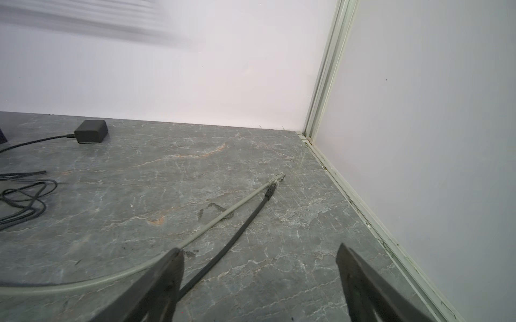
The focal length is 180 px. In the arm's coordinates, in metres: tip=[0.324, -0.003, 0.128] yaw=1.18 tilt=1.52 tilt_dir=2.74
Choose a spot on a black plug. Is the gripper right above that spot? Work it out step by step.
Black plug: at (270, 192)
Going straight down, the gripper lands: below the image
Gap right in the image ≈ 0.032 m
Gap up in the image ≈ 0.173 m
Image right, in the arm's axes = (cos(yaw), sin(yaw)) = (cos(1.18), sin(1.18)) = (0.381, 0.925)
Image up, in the arm's axes = (-sin(yaw), cos(yaw)) = (-0.925, 0.381)
Move = gap right * image right + gap up * image up = 0.032 * (0.381, 0.925) + 0.173 * (-0.925, 0.381) = (-0.148, 0.096) m
Goal = tip + move = (0.324, -0.003) + (-0.148, 0.096) = (0.176, 0.093) m
Length of the move = sqrt((-0.148)^2 + 0.096^2) = 0.176 m
Lined up (within 0.02 m)? 0.176 >= 0.02, so no
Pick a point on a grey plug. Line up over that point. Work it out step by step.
Grey plug: at (277, 177)
Going straight down, the gripper lands: below the image
Gap right in the image ≈ 0.049 m
Gap up in the image ≈ 0.215 m
Image right, in the arm's axes = (cos(yaw), sin(yaw)) = (cos(1.18), sin(1.18)) = (0.381, 0.925)
Image up, in the arm's axes = (-sin(yaw), cos(yaw)) = (-0.925, 0.381)
Move = gap right * image right + gap up * image up = 0.049 * (0.381, 0.925) + 0.215 * (-0.925, 0.381) = (-0.180, 0.127) m
Goal = tip + move = (0.324, -0.003) + (-0.180, 0.127) = (0.144, 0.124) m
Length of the move = sqrt((-0.180)^2 + 0.127^2) = 0.220 m
Already lined up (within 0.02 m)? 0.220 >= 0.02, so no
